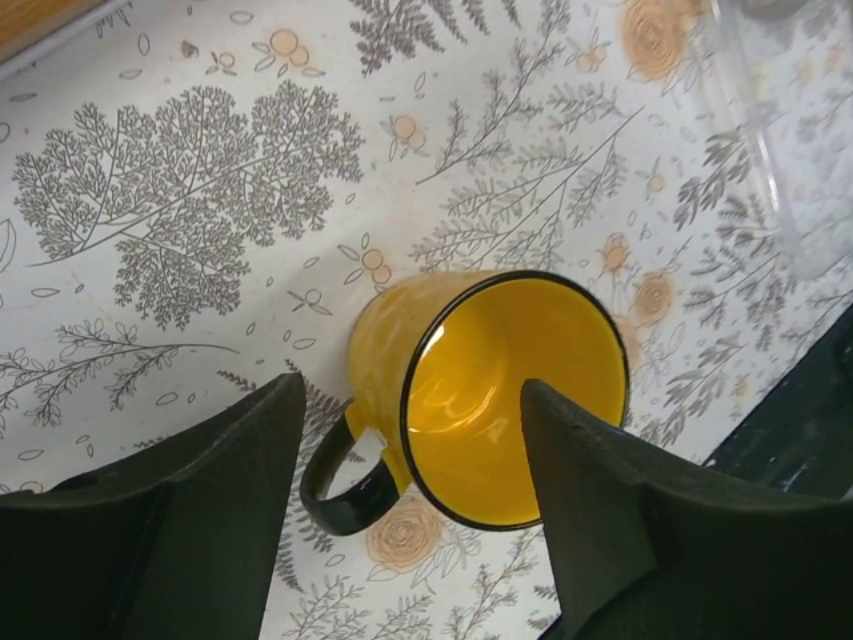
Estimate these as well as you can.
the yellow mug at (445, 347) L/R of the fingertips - right
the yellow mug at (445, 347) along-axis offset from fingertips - 7 centimetres
